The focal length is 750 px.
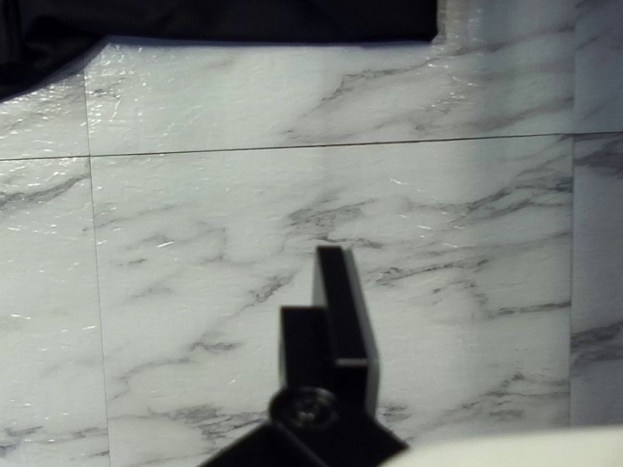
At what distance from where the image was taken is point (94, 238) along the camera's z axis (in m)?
0.489

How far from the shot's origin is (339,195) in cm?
47.9

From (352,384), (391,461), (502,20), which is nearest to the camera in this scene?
(391,461)

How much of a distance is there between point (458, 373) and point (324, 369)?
1.289 feet

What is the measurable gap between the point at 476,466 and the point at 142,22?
435mm

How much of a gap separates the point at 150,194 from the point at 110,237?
40mm

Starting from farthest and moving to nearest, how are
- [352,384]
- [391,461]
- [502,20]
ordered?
[502,20], [352,384], [391,461]

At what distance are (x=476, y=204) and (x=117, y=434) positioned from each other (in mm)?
285

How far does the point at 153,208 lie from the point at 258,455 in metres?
0.400

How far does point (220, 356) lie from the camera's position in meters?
0.493

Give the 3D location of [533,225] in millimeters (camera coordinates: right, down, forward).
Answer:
(137, -4, 476)

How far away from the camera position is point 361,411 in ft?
0.337

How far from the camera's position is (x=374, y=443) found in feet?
0.311

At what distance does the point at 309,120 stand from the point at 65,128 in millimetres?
161

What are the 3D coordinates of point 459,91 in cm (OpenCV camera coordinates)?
(9.0, -8.7, 46.9)

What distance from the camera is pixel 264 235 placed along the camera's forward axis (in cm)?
48.3

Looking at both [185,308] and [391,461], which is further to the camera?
[185,308]

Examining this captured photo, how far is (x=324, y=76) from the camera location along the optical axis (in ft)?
1.549

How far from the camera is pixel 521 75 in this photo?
467 mm

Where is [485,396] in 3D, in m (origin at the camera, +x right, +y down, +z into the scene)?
(0.112, 0.106, 0.488)

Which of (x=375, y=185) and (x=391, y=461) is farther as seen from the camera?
(x=375, y=185)

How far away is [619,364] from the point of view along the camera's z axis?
1.582 ft

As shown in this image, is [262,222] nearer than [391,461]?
No
